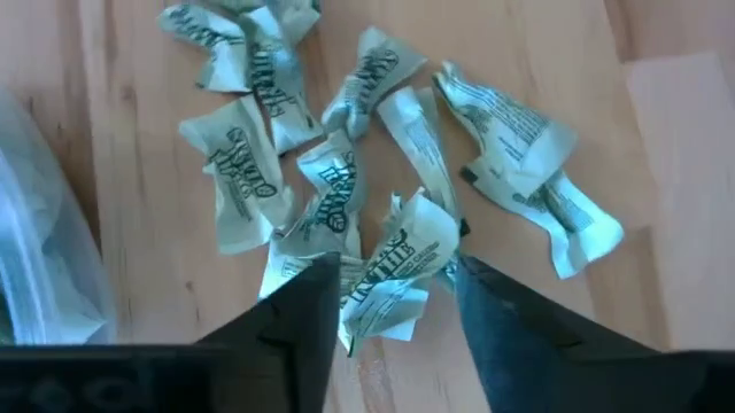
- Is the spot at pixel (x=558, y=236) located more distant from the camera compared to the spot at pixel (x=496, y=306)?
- yes
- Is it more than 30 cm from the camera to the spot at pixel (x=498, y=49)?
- no
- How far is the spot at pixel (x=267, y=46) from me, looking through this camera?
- about 14.0 cm
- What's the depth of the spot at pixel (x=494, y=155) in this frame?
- about 14.3 cm
